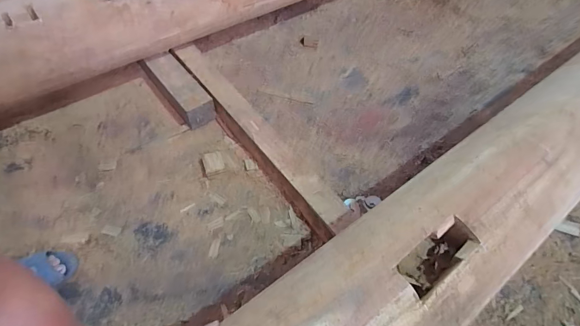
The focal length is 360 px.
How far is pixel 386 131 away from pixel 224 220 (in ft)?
2.070

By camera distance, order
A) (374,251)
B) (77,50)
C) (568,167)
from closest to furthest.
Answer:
(374,251)
(568,167)
(77,50)

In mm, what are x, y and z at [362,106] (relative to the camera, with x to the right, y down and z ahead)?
(265, -209, 1315)

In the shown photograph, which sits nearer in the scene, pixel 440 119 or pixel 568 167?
pixel 568 167

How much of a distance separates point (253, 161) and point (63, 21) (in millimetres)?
675

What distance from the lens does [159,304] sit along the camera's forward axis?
87.1cm

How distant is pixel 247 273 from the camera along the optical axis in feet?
3.046

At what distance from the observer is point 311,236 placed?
97.8 centimetres

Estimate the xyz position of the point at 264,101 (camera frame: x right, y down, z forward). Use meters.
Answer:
(-0.093, -0.220, 1.295)

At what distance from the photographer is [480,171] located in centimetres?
69.8

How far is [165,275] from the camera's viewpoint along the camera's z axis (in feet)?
3.013

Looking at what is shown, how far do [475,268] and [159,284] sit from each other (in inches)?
28.42

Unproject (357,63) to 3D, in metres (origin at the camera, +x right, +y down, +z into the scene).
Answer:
(0.272, -0.403, 1.453)

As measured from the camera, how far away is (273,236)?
98.7 cm

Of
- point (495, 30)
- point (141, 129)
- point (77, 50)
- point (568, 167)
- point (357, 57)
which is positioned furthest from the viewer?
point (495, 30)

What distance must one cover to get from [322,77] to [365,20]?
468 millimetres

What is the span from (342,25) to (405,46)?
29.6cm

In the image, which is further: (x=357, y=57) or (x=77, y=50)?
(x=357, y=57)

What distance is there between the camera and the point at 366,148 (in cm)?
119.0

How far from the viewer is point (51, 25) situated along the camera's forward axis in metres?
1.010

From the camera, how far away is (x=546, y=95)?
2.861 ft

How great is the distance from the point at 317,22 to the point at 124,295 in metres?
1.316

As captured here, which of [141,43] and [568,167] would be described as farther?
[141,43]
